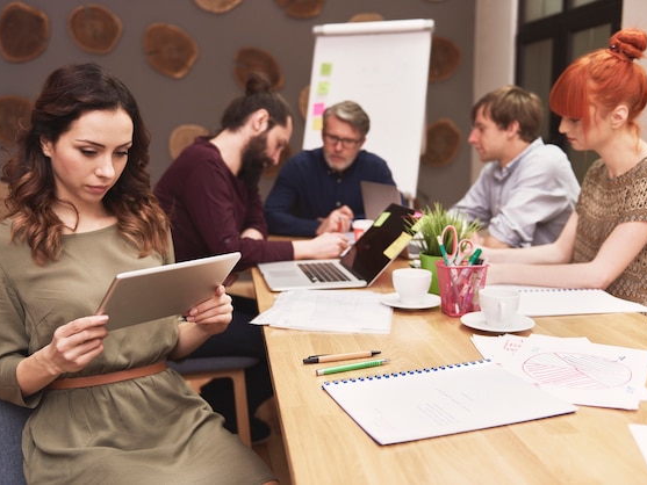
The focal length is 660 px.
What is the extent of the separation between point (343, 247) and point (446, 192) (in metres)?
2.62

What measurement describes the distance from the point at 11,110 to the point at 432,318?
3.59 meters

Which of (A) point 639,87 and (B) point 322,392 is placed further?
(A) point 639,87

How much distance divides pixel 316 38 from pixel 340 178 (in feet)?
4.30

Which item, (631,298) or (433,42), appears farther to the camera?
(433,42)

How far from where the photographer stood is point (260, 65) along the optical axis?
4.20 m

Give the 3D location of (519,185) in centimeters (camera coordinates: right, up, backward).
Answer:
(74, 22, -248)

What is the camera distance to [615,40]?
1635 millimetres

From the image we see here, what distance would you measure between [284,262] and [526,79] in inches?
95.4

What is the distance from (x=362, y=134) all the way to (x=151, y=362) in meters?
1.76

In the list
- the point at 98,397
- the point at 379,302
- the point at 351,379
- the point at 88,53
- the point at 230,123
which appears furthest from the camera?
the point at 88,53

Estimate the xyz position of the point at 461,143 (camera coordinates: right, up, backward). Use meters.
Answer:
(0.93, 0.67, -4.45)

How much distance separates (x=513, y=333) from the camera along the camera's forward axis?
1251 millimetres

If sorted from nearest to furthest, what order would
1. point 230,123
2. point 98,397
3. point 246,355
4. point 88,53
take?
1. point 98,397
2. point 246,355
3. point 230,123
4. point 88,53

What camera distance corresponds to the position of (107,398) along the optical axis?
1.23m

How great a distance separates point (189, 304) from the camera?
1.22 meters

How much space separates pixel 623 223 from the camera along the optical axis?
1617 mm

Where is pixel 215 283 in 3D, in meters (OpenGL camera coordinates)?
(-0.20, -0.08, -1.22)

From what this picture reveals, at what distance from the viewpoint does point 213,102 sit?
4229 mm

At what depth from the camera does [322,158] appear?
9.86 feet

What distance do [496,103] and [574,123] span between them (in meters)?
0.85

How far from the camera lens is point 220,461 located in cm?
115

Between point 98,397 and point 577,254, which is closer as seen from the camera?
point 98,397
